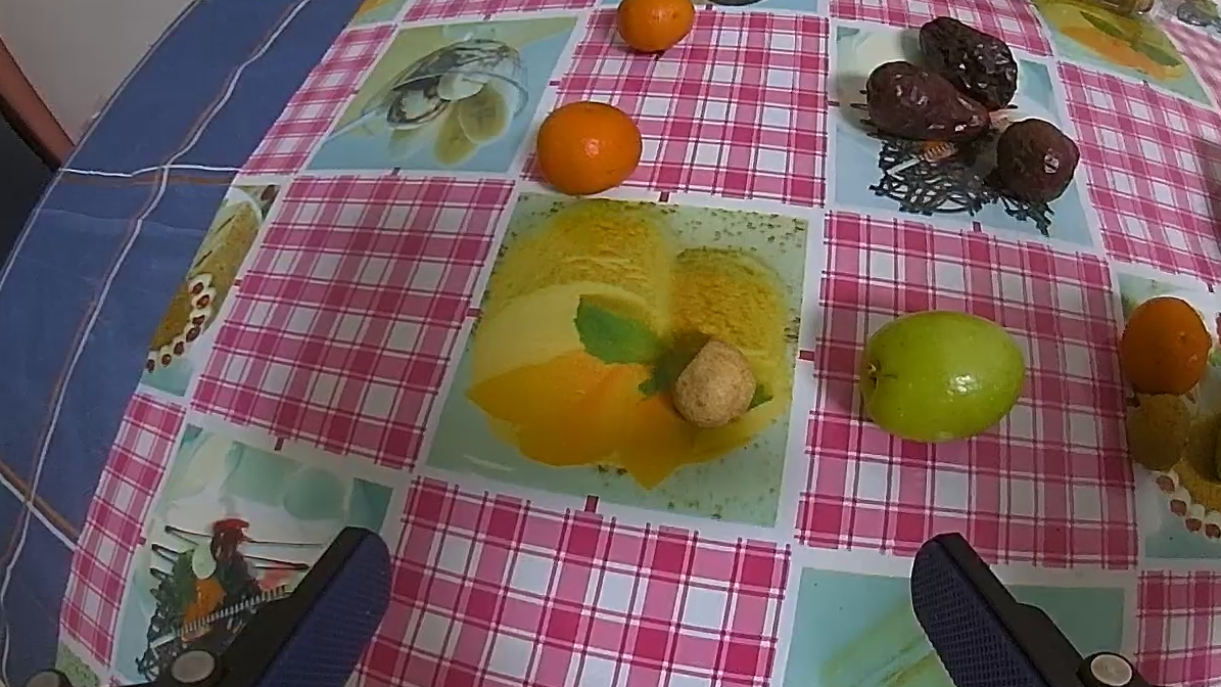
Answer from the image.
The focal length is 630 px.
Query: To bring the small brown-yellow fruit at (712, 393) into the middle of the view after focusing on the green fruit at (939, 373), should I tell the operator to pan right or left?
Result: left
Query: Ranking the objects by how close they appear to the image's bottom edge, closest first, does the small orange at (586, 143) rank above the small brown-yellow fruit at (712, 393)?
Result: no
Query: Suppose the robot picks up the small brown-yellow fruit at (712, 393), then the green fruit at (939, 373). Which way does its hand move between the picks, right or left?
Result: right
